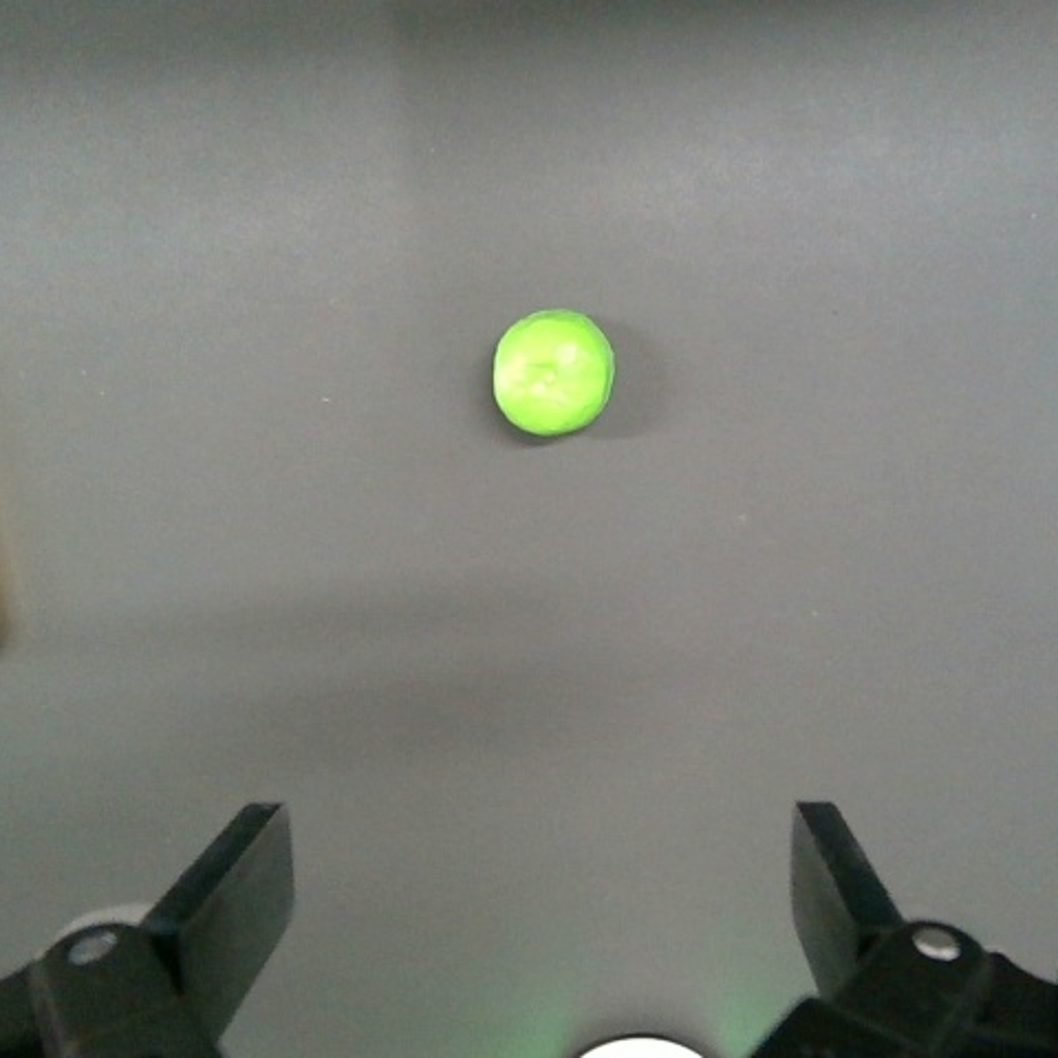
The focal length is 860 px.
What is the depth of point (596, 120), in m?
0.518
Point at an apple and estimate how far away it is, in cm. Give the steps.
Position in the image: (556, 373)
Edge pixels: (554, 309), (554, 437)
Apparent span = 437 - 309 = 128 px
Actual span: about 7.3 cm
Distance = focal length * actual span / apparent span = 860 * 7.3 / 128 = 49.0 cm
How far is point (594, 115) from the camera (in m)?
0.518
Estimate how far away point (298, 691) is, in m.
0.613
